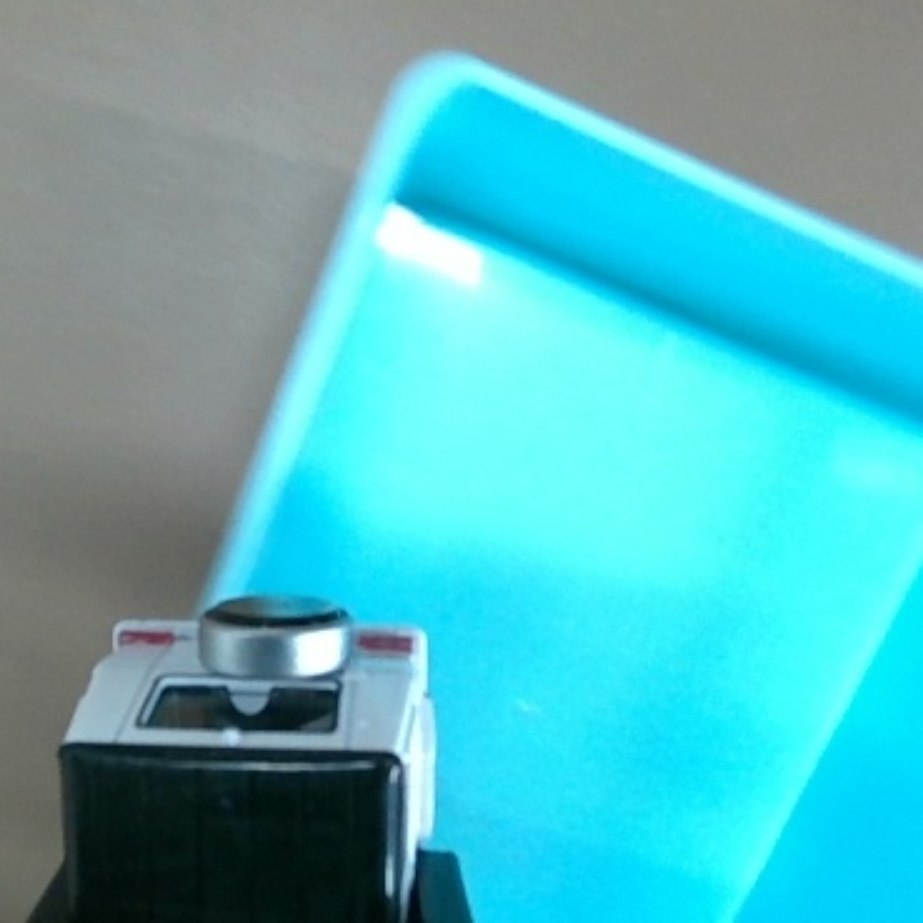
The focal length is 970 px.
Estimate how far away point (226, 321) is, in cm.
31.6
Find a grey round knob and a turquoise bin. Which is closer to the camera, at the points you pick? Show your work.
Grey round knob: at (251, 636), depth ≈ 13.7 cm
Turquoise bin: at (739, 501), depth ≈ 33.2 cm
Compare the depths: 13.7 < 33.2
Closer to the camera: grey round knob
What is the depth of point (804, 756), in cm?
35.2
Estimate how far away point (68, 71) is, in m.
0.299
